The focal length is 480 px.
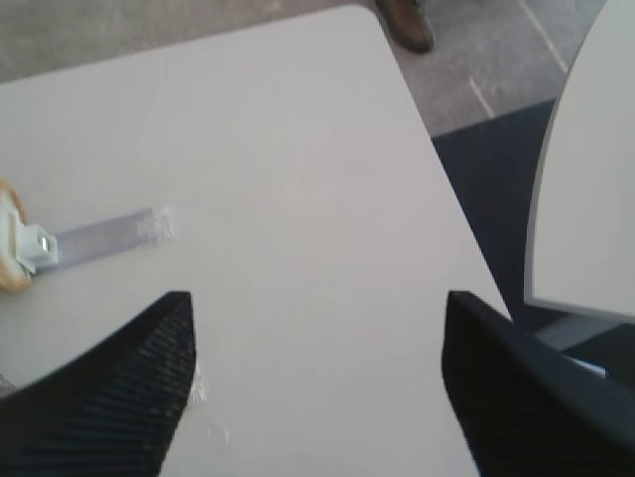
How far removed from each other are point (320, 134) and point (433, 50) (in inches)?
49.90

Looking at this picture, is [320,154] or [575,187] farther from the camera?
[575,187]

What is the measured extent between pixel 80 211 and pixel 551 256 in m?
0.487

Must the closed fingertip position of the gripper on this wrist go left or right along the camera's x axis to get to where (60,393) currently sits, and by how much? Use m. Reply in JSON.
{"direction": "left", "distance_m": 0.039}

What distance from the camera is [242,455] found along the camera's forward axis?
15.52 inches

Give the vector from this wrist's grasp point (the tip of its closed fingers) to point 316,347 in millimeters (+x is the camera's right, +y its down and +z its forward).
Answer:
(-3, 85, 306)

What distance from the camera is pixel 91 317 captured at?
433 millimetres

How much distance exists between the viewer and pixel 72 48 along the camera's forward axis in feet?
4.850

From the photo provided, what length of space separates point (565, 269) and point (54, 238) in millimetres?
516

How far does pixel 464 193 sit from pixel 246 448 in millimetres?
1059

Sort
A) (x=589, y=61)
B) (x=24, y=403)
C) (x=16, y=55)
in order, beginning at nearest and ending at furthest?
(x=24, y=403)
(x=589, y=61)
(x=16, y=55)

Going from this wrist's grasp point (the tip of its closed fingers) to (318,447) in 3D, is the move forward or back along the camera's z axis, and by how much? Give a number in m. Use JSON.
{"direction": "forward", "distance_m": 0.275}

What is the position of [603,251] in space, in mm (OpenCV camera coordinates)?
(308, 31, 531)

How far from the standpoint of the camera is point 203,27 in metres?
1.535

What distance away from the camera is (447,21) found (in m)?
1.674

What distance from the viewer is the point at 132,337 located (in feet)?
0.306

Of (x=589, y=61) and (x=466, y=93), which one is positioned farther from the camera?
(x=466, y=93)

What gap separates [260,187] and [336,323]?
15.5 cm

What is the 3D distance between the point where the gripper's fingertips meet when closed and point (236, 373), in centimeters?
32.2

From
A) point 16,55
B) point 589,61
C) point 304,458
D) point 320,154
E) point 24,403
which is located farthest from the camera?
point 16,55

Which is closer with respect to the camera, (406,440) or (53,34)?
(406,440)

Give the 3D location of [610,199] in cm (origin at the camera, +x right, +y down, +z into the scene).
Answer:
(33.0, -2.7, 55.6)

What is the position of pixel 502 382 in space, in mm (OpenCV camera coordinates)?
(33, 29, 90)

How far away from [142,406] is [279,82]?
48.4cm

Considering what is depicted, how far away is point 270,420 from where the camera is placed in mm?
405

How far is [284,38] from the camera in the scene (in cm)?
55.8

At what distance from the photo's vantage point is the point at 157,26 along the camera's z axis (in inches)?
60.12
